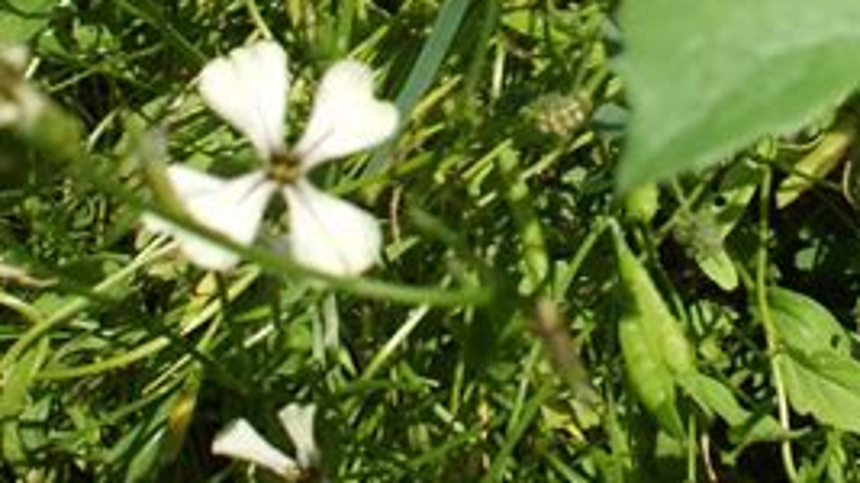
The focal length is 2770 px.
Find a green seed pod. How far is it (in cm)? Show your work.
Pixel: (652, 342)
Edge pixels: (620, 239), (678, 436)
Apparent size = √((678 − 620)² + (436 − 239)²) = 205 px
Actual size ≈ 2.8 cm
Distance = focal length × actual size ÷ apparent size = 2770 × 2.8 ÷ 205 = 37.8 cm
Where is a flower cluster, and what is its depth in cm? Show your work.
Pixel: (281, 165)
Edge pixels: (230, 268), (343, 59)
Apparent size = √((343 − 230)² + (268 − 59)²) = 238 px
Actual size ≈ 2.9 cm
Distance = focal length × actual size ÷ apparent size = 2770 × 2.9 ÷ 238 = 33.8 cm
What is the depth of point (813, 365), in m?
0.41
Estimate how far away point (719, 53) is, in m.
0.29
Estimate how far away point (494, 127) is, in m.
0.41
